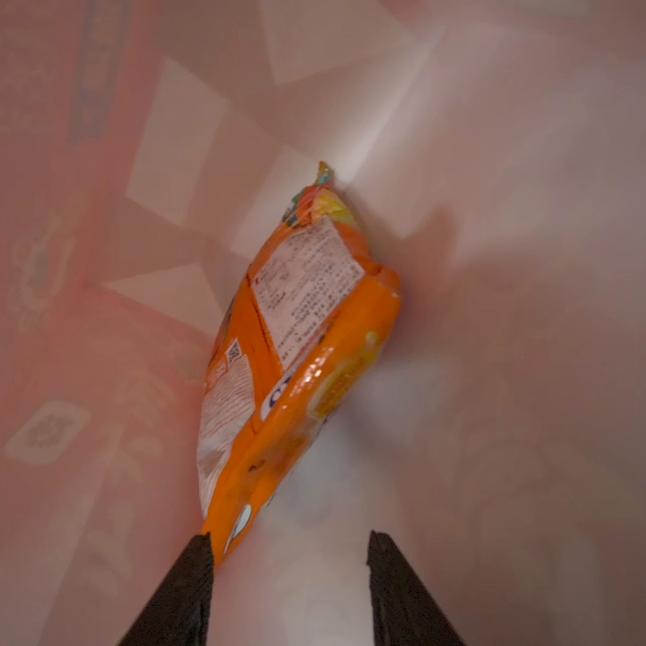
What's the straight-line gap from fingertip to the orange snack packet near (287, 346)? Looks like 7.5 cm.
